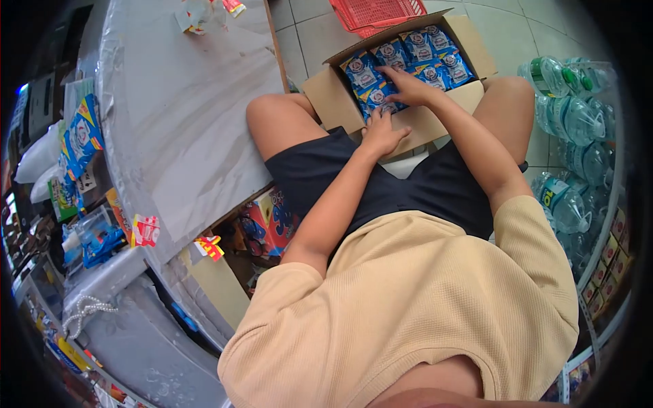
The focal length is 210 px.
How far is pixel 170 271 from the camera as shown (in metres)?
0.264

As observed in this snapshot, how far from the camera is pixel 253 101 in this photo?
441 millimetres

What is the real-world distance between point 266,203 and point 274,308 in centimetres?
33.8

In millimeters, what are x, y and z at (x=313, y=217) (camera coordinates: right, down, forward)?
(-16, 24, 387)

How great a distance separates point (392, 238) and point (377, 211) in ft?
0.274

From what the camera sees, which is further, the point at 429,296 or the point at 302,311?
the point at 302,311

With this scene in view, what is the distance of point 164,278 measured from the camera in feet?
0.821

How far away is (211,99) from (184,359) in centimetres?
53.5

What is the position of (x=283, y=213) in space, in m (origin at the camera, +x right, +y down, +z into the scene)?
(-0.111, 0.025, 0.598)

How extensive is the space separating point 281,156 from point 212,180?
15.8 cm

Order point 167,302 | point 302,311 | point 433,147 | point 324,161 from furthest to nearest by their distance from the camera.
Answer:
1. point 433,147
2. point 324,161
3. point 167,302
4. point 302,311

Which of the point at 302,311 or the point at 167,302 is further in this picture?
the point at 167,302

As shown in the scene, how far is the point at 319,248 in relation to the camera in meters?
0.378

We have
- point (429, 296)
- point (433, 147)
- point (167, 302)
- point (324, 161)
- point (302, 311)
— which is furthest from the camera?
point (433, 147)

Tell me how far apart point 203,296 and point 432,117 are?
0.652m

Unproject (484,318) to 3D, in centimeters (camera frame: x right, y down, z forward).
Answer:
(15.3, 10.7, 12.9)

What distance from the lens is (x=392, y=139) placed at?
0.404 m

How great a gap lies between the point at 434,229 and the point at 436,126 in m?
0.290

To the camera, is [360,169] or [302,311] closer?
[302,311]

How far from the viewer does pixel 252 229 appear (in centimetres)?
53.7

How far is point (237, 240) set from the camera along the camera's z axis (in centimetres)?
58.9

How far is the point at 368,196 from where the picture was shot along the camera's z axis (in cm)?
41.4

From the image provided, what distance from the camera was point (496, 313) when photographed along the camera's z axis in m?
0.125
